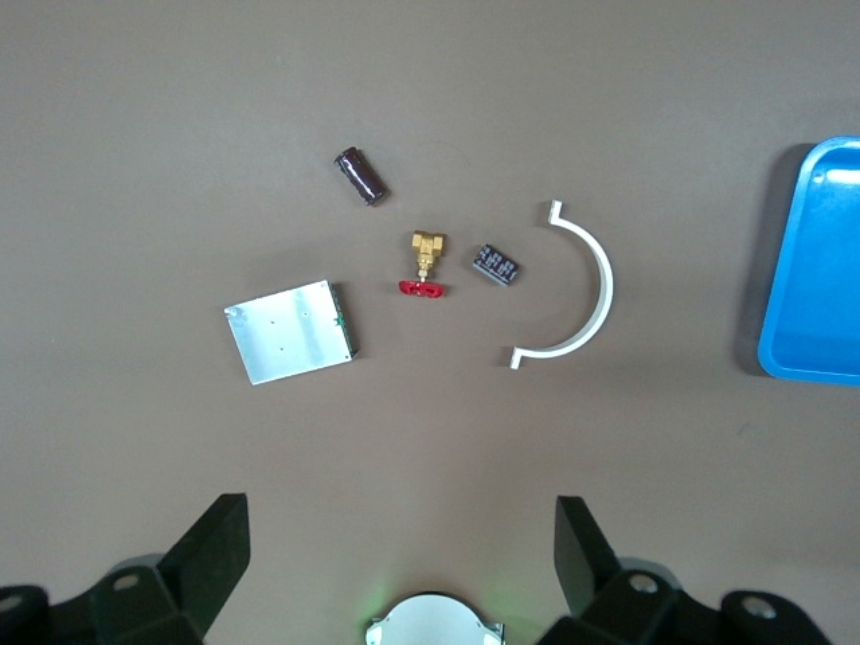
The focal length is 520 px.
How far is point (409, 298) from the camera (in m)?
0.628
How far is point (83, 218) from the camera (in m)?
0.630
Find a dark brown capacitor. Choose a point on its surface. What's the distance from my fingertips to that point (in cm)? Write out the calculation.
Where the fingertips would meet: pixel (401, 525), depth ≈ 16.4 cm
Dark brown capacitor: pixel (351, 160), depth ≈ 57.2 cm
Forward = object depth - fingertip depth = 57.2 - 16.4 = 40.8 cm
Right of the fingertips ≈ -8.1 cm
Down from the fingertips ≈ -24.7 cm
Total distance = sqrt(forward^2 + right^2 + down^2) = sqrt(40.8^2 + (-8.1)^2 + (-24.7)^2) = 48.4 cm
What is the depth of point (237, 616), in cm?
75.0
